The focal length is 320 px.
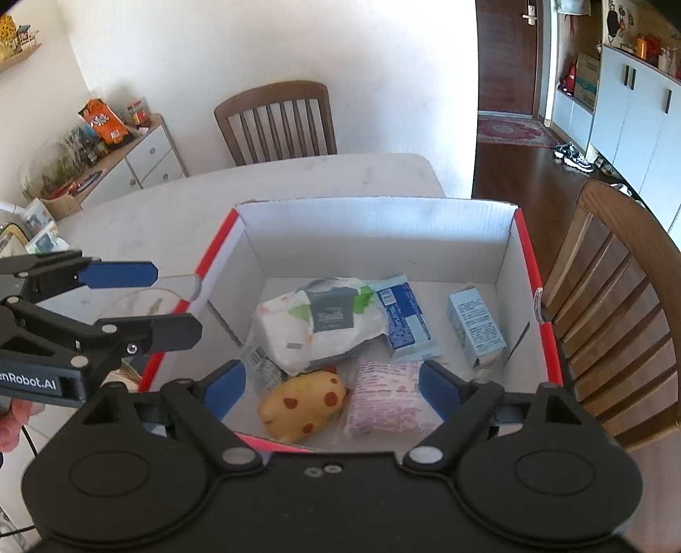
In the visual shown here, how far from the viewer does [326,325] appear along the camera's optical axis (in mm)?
267

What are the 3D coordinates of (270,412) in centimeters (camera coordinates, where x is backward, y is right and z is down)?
(-22.9, -4.9, 9.4)

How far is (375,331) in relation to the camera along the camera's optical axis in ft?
0.920

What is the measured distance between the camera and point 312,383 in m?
0.241

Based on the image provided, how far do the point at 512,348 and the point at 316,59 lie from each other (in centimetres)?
113.0

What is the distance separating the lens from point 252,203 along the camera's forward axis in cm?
30.4

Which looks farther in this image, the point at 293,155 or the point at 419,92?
the point at 293,155

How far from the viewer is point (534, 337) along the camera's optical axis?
18.6 centimetres

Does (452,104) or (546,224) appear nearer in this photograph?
(452,104)

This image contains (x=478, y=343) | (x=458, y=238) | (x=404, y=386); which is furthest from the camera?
(x=458, y=238)

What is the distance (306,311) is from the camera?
0.853 ft

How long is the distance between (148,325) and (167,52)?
52.01 inches

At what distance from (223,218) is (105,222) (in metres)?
0.395

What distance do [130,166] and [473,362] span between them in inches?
49.23

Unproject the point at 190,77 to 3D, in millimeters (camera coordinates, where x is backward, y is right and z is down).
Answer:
(-951, -570, -848)

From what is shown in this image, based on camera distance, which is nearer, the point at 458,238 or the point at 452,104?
the point at 458,238

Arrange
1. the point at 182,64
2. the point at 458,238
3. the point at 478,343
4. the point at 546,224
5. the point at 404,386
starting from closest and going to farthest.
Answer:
the point at 404,386 → the point at 478,343 → the point at 458,238 → the point at 182,64 → the point at 546,224

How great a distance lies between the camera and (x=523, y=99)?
213.2cm

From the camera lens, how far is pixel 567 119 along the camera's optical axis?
176.7cm

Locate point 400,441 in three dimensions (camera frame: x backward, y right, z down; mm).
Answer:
(-230, 53, 121)

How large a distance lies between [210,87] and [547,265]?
1656mm

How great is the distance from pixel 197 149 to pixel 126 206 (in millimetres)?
736

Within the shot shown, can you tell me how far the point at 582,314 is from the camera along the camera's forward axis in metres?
0.505
